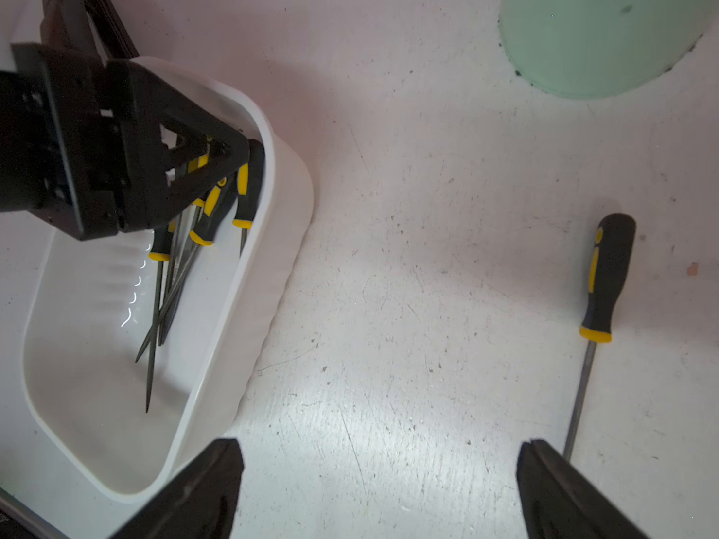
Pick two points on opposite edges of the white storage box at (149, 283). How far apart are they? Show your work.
True size ≈ 17.7 cm
Endpoints: (50, 245), (267, 329)
Size in the image = sqrt((267 - 50)^2 + (329 - 245)^2) = 233 px
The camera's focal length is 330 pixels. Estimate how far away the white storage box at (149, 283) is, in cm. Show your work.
Distance from the camera = focal length * true size / size in the image = 330 * 17.7 / 233 = 25.1 cm
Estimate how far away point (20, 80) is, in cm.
12.9
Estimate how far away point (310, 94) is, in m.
0.245
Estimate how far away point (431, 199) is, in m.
0.214
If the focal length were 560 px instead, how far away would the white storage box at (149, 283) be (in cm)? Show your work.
Distance from the camera = focal length * true size / size in the image = 560 * 17.7 / 233 = 42.5 cm
